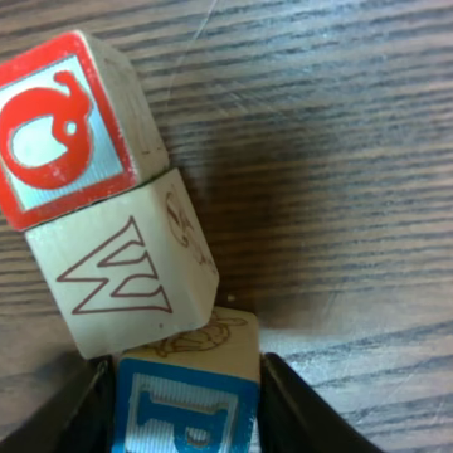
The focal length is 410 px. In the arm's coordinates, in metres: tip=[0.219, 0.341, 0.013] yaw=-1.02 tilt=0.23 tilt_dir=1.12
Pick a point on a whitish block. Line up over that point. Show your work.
Whitish block: pixel (121, 253)
Where the gripper would land: (182, 374)
Gap right in the picture ≈ -0.011 m
Gap up in the picture ≈ 0.032 m
Picture right, in the arm's axes = (cos(yaw), sin(yaw)) = (cos(-1.02), sin(-1.02)) = (0.523, -0.852)
Picture up, in the arm's axes = (-sin(yaw), cos(yaw)) = (0.852, 0.523)
Move = gap right × picture right + gap up × picture up = -0.011 × (0.523, -0.852) + 0.032 × (0.852, 0.523) = (0.022, 0.026) m
Goal = tip + move = (0.219, 0.341) + (0.022, 0.026) = (0.241, 0.367) m
Distance to move = √(0.022² + 0.026²) = 0.034 m
Lined up to begin with (within 0.02 m)? 0.034 ≥ 0.02, so no
